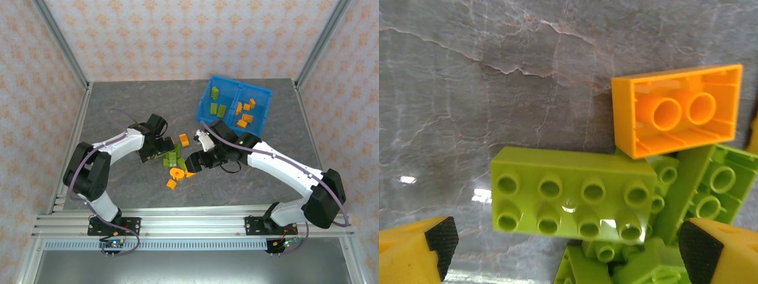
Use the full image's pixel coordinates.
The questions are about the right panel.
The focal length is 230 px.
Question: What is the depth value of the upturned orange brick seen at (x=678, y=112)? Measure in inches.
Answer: approximately 3.6 inches

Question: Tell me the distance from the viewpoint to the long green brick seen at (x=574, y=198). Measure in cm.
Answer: approximately 9.0 centimeters

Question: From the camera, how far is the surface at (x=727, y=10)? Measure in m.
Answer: approximately 0.108 meters

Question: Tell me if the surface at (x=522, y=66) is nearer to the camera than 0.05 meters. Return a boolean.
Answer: false

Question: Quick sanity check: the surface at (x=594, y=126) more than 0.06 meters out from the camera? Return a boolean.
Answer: true

